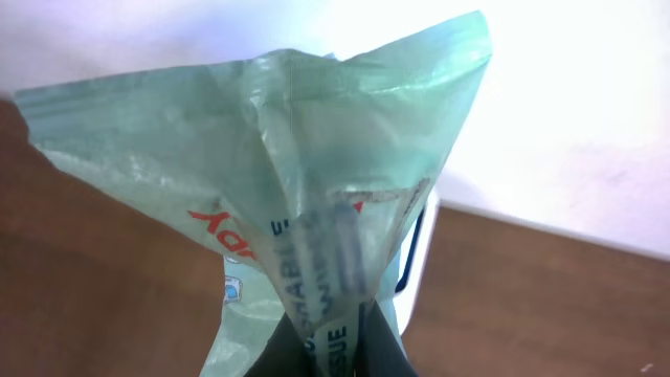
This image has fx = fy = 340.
**Depth-wise, the surface at (x=588, y=137) or the surface at (x=195, y=311): which comes first?**
the surface at (x=588, y=137)

**Depth-wise, the surface at (x=237, y=46) or the surface at (x=466, y=262): which comes first?**
the surface at (x=237, y=46)

**Depth-wise, the surface at (x=660, y=179) or the surface at (x=75, y=273): which comes first?**
the surface at (x=660, y=179)

**what is distance between the surface at (x=660, y=179) and the surface at (x=195, y=311)**
approximately 38.8cm

**What depth would a depth sensor at the camera report for the surface at (x=40, y=192)?**
approximately 38.5cm

**Can you measure the surface at (x=466, y=262) to the surface at (x=75, y=273)?**
approximately 38.6cm

